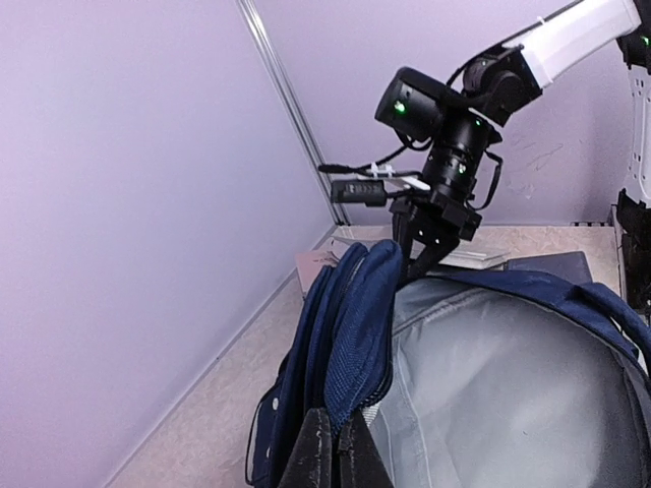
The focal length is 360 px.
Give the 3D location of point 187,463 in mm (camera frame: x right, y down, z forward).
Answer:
(-235, 370, 500)

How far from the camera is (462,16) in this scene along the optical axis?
55.6 centimetres

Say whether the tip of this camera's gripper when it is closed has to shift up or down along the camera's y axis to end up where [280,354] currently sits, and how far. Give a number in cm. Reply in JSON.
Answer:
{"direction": "down", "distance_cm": 15.8}

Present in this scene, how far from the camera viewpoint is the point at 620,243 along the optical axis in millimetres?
515

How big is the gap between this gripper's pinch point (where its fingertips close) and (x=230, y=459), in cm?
50.9

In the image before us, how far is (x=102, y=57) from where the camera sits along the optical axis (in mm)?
514

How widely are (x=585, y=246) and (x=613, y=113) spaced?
26.8 centimetres

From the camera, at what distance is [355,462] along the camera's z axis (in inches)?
2.63

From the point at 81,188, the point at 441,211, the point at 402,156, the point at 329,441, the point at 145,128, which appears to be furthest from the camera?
the point at 402,156

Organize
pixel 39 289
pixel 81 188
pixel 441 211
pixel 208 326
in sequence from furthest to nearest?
1. pixel 208 326
2. pixel 81 188
3. pixel 39 289
4. pixel 441 211

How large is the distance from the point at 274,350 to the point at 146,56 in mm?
641

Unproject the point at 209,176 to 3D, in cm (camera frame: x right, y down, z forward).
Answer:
(-24.9, -14.5, 72.6)

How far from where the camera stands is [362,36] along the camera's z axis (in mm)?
691

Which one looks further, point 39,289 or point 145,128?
point 145,128

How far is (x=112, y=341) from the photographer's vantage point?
1.833 ft

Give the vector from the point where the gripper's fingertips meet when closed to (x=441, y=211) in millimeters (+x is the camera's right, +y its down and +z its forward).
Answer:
(110, -82, 238)

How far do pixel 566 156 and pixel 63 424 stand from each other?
1.096 m

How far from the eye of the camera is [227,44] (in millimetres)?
738

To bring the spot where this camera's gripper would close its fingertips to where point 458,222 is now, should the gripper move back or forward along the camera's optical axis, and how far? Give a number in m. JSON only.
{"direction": "forward", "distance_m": 0.238}

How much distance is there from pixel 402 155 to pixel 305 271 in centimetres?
37.4

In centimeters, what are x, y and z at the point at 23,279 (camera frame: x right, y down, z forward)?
(-48.8, 5.5, 43.4)

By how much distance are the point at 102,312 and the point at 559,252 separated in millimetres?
841

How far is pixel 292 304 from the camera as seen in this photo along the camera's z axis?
779mm

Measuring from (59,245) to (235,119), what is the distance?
1.545ft

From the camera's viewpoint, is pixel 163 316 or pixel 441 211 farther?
pixel 163 316

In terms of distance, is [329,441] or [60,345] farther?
[60,345]

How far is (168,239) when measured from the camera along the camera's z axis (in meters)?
0.655
